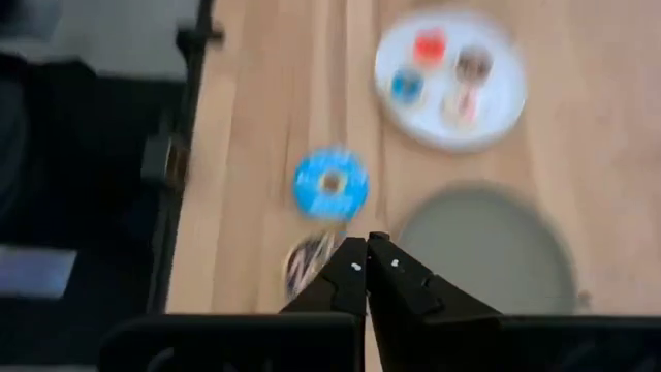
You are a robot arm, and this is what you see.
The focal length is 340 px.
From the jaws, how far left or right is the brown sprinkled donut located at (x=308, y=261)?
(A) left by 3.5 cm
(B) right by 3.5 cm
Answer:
(A)
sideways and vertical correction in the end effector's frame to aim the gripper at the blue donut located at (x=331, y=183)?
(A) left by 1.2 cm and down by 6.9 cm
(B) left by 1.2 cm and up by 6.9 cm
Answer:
(A)
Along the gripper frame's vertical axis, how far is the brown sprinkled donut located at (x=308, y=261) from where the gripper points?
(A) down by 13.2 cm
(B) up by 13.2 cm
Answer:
(A)
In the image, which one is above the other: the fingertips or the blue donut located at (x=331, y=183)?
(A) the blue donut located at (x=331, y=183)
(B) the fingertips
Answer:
(A)
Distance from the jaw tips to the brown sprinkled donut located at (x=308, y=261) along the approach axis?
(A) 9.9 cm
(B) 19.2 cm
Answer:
(B)
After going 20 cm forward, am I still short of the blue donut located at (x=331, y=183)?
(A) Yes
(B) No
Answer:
(A)
